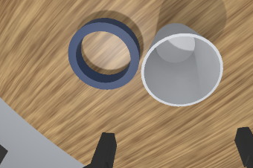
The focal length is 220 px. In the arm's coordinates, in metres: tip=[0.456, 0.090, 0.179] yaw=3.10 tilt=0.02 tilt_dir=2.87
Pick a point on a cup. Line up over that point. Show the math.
Cup: pixel (181, 66)
Spot straight below the gripper: (164, 43)
Offset right in the picture ≈ 0.022 m
Offset up in the picture ≈ -0.030 m
Picture right, in the arm's axes = (cos(yaw), sin(yaw)) = (cos(3.10), sin(3.10)) = (-0.999, 0.042)
Picture up, in the arm's axes = (-sin(yaw), cos(yaw)) = (-0.042, -0.999)
Move = offset right * picture right + offset up * picture up = 0.022 * (-0.999, 0.042) + (-0.030) * (-0.042, -0.999) = (-0.021, 0.031) m
Goal = tip + move = (0.456, 0.090) + (-0.021, 0.031) = (0.435, 0.121) m
Distance to move = sqrt((-0.021)^2 + 0.031^2) = 0.037 m
Lined up before moving (within 0.02 m)? 0.037 >= 0.02, so no
